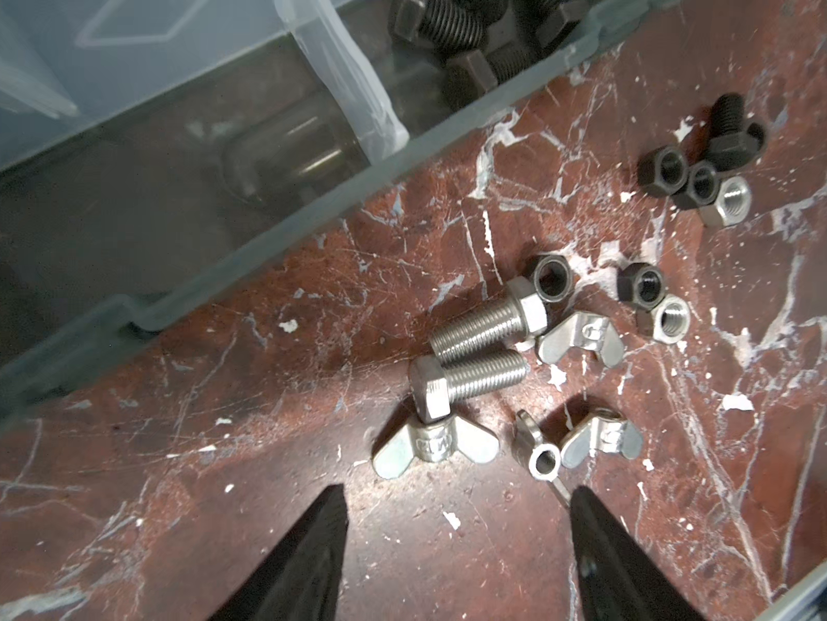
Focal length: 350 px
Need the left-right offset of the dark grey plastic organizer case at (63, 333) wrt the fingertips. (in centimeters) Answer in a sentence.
Taken left-right from the claw, the dark grey plastic organizer case at (63, 333) is located 9.3cm to the left.

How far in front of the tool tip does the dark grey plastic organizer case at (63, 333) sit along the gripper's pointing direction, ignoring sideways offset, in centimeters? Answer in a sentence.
The remaining forward travel before the fingers are even with the dark grey plastic organizer case at (63, 333) is 1.1cm.

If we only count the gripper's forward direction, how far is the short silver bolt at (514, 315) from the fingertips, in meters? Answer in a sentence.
Along where the gripper points, the separation between its tips and the short silver bolt at (514, 315) is 0.070m.

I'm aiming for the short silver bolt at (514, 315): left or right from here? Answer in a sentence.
From the hand's current position, the short silver bolt at (514, 315) is to the right.

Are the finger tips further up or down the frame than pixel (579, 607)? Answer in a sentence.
In the frame, the finger tips appear further up.

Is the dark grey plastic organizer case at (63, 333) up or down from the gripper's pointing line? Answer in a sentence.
In the gripper frame, the vertical direction toward the dark grey plastic organizer case at (63, 333) is up.

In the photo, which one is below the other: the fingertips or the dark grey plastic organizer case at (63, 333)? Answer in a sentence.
In the photo, the fingertips are below the dark grey plastic organizer case at (63, 333).

